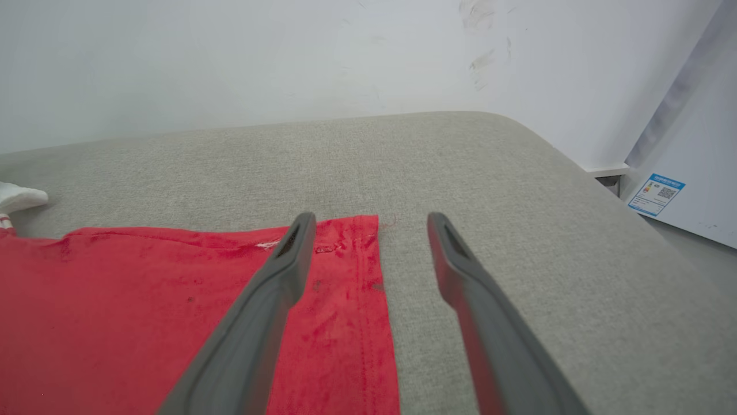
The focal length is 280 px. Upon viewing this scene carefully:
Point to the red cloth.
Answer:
(144, 300)

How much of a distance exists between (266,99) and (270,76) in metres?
0.04

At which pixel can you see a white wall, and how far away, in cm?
(230, 57), 48.0 cm

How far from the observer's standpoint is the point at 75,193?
0.841ft

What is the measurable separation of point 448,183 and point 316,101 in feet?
1.24

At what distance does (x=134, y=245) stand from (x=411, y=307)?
198 millimetres

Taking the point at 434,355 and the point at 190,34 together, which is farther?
the point at 190,34

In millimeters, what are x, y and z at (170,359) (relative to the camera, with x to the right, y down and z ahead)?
(-105, 82, 147)

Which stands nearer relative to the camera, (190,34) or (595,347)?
(595,347)

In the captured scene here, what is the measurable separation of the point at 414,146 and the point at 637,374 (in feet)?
0.84

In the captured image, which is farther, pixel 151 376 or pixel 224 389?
pixel 151 376

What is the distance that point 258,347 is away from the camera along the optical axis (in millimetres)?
63

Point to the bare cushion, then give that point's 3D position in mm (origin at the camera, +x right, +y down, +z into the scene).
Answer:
(519, 172), at (154, -33, 285)

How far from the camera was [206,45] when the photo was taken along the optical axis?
18.24 inches

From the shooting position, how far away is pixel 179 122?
21.00 inches

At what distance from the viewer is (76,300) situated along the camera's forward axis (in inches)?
6.71

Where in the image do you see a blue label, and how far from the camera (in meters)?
[656, 195], 0.678 meters

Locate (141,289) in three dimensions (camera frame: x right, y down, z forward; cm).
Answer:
(-14.4, 5.3, 17.6)

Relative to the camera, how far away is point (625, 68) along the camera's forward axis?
0.60 meters

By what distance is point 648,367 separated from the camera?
0.494ft

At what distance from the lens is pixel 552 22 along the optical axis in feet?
1.71
